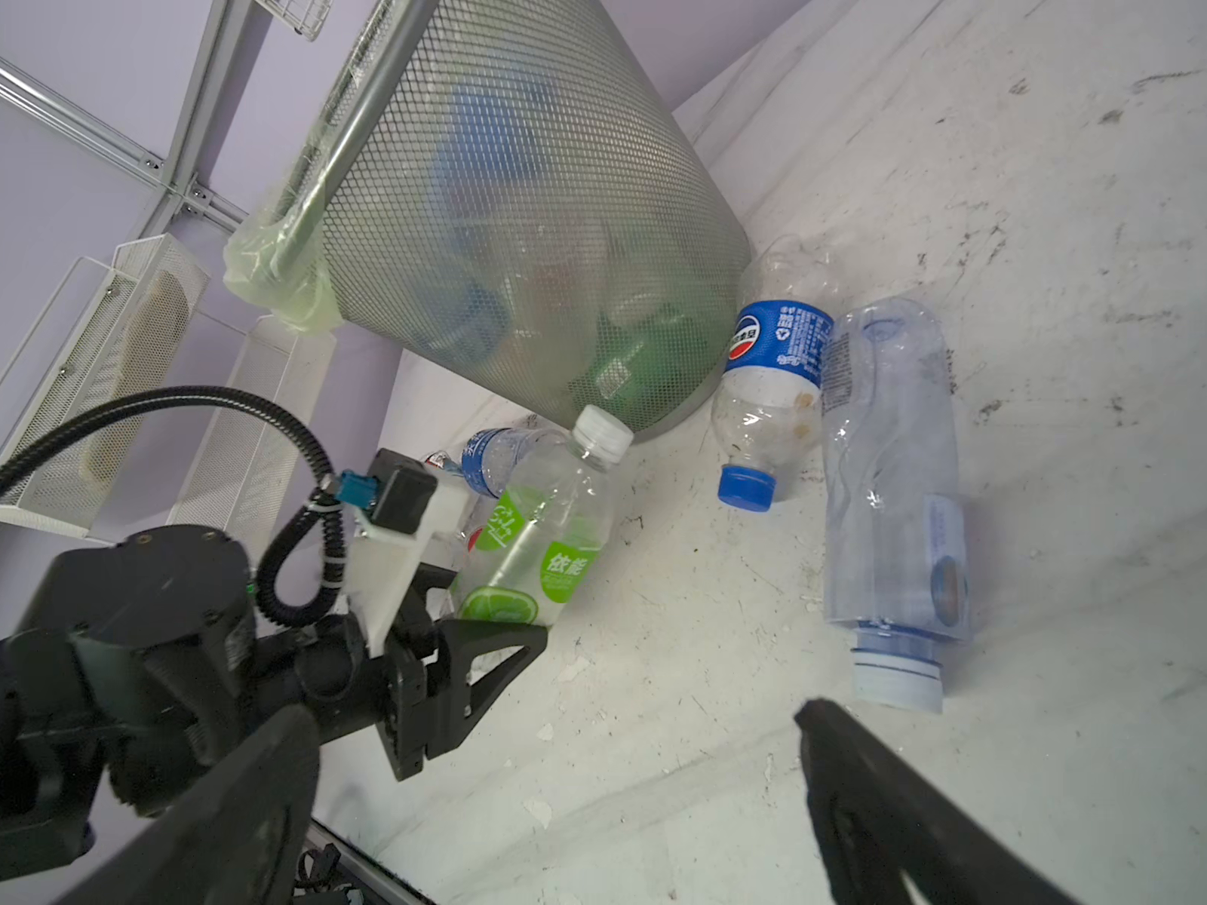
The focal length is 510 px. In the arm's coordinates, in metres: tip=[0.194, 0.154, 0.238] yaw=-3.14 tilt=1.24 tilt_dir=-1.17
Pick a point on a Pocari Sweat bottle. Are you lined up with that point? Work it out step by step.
Pocari Sweat bottle: pixel (894, 513)
Going straight down, the gripper lands at: (931, 766)
Gap right in the image ~ 0.032 m, ignoring height (the point only appears left of the landing spot because of the viewpoint)
Gap up in the image ~ 0.087 m
Image right, in the arm's axes = (cos(yaw), sin(yaw)) = (cos(-3.14), sin(-3.14)) = (-1.000, -0.002)
Image up, in the arm's axes = (-sin(yaw), cos(yaw)) = (0.002, -1.000)
Move = gap right * image right + gap up * image up = 0.032 * (-1.000, -0.002) + 0.087 * (0.002, -1.000) = (-0.032, -0.087) m
New position = tip + move = (0.194, 0.154) + (-0.032, -0.087) = (0.162, 0.067) m
Distance to move = sqrt((-0.032)**2 + (-0.087)**2) = 0.093 m
Lined up (within 0.02 m)? 0.093 >= 0.02, so no
